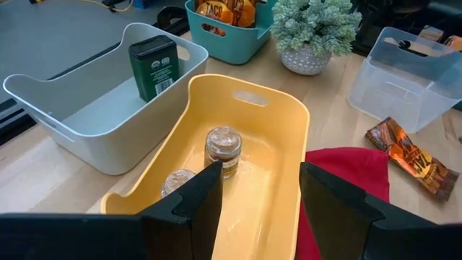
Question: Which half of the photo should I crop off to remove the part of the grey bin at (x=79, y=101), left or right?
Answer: left

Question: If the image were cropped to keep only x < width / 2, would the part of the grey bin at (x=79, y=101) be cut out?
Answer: no

